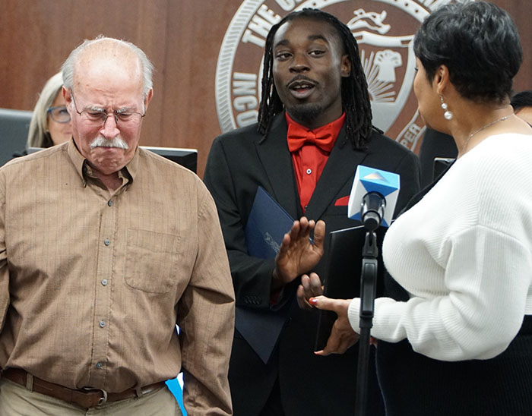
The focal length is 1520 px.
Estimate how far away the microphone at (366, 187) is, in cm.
255.1
